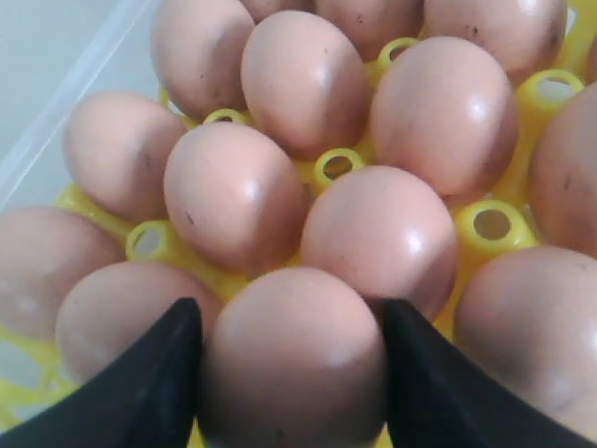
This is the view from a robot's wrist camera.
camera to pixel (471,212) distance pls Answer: approximately 13.9cm
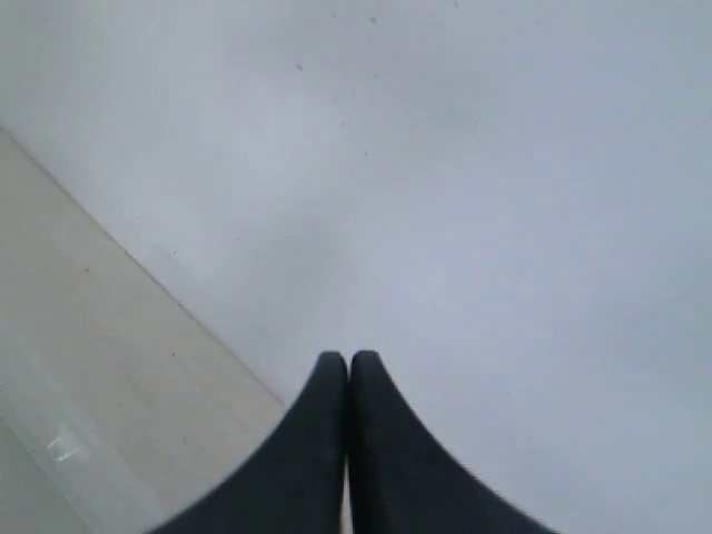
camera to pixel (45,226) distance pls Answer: approximately 55.9cm
